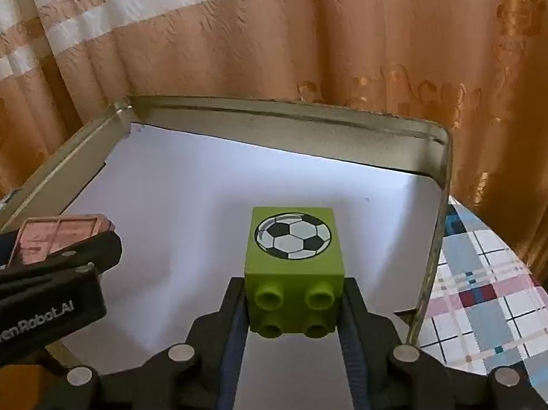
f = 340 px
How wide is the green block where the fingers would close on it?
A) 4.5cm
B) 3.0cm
B
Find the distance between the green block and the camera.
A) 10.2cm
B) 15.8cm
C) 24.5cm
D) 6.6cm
A
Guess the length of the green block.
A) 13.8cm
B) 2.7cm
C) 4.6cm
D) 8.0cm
C
